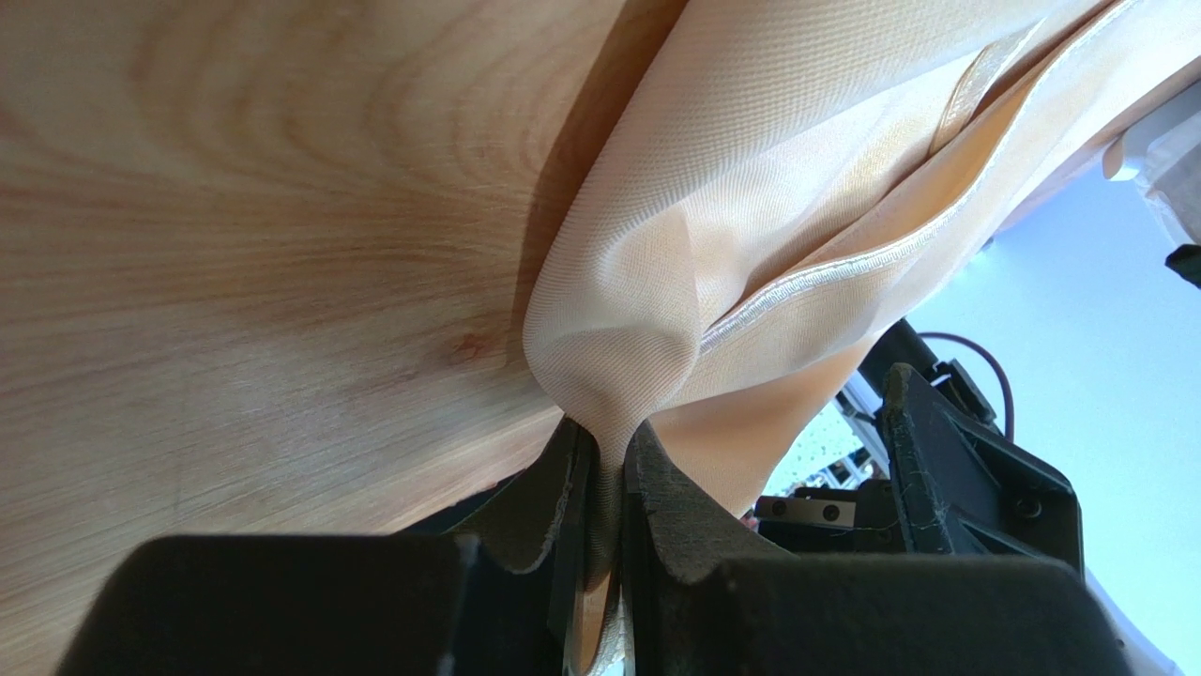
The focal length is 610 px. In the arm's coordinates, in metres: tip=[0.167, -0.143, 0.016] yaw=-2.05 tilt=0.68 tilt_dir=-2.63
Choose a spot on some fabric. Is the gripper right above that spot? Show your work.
Fabric: at (773, 222)
Where the gripper would land: (576, 377)
Error right in the image ~ 0.045 m
Error up in the image ~ 0.041 m
Image right, in the arm's axes = (cos(yaw), sin(yaw)) = (cos(-2.05), sin(-2.05)) = (-0.461, -0.887)
Image up, in the arm's axes = (-sin(yaw), cos(yaw)) = (0.887, -0.461)
Move = error right * image right + error up * image up = 0.045 * (-0.461, -0.887) + 0.041 * (0.887, -0.461) = (0.016, -0.059) m
New position = tip + move = (0.167, -0.143) + (0.016, -0.059) = (0.183, -0.202) m
Distance to move = sqrt(0.016**2 + (-0.059)**2) = 0.061 m
Lined up (within 0.02 m)? 0.061 >= 0.02, so no
